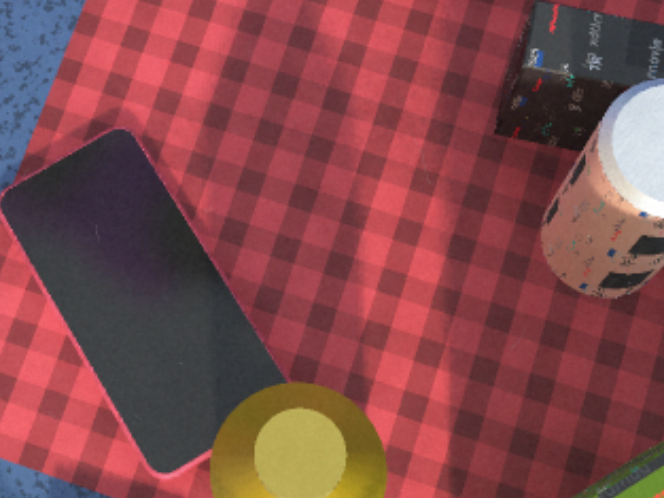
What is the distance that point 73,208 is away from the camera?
26.51 inches

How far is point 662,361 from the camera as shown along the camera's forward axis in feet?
2.214

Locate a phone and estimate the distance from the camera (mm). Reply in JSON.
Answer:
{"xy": [138, 297], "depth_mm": 665}

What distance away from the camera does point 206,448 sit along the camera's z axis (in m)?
0.650

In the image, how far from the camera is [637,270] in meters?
0.628

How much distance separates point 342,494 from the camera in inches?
20.83

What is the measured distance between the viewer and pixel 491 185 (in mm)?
692

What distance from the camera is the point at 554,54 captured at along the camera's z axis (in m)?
0.617

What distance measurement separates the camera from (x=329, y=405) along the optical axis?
0.546 metres

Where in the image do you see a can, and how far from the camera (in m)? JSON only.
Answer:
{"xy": [643, 187], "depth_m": 0.553}

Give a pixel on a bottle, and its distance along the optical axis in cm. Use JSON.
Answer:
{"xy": [298, 477], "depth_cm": 50.6}
